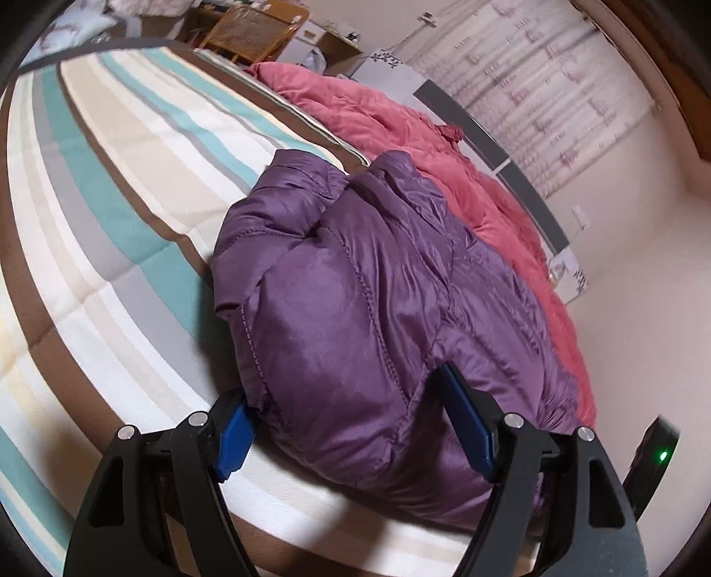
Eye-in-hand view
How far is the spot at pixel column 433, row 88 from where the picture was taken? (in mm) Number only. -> 1627
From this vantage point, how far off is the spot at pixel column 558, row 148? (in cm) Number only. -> 149.6
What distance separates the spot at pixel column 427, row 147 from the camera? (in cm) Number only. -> 60.5
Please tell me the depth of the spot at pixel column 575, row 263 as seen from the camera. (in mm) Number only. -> 1863
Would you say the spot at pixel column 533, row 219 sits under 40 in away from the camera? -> No.
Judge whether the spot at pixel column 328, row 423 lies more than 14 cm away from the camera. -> No.
